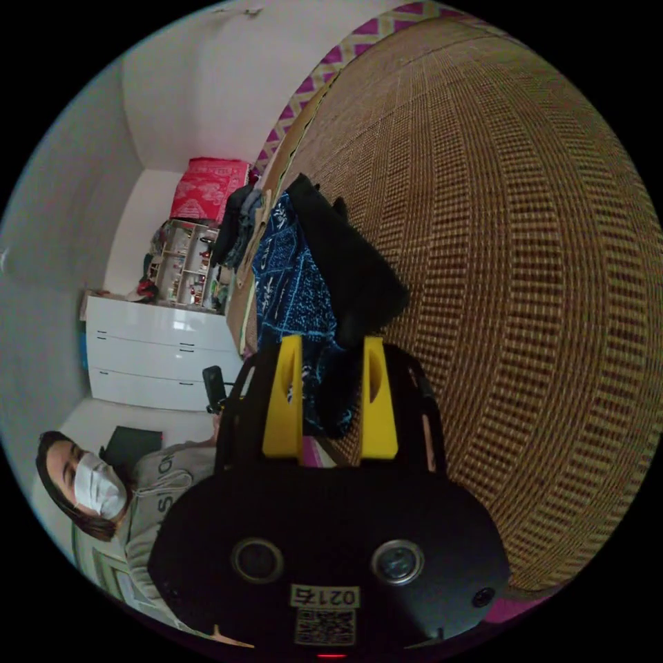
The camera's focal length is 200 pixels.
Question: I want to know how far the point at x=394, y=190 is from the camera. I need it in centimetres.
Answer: 20.9 cm.

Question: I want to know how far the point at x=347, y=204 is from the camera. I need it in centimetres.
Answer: 29.3 cm.

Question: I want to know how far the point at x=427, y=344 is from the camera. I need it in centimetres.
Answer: 16.8 cm.

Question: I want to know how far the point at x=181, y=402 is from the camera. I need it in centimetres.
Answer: 264.9 cm.

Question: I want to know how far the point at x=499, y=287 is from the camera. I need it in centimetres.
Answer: 12.0 cm.

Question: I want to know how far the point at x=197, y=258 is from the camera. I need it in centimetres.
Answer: 276.4 cm.

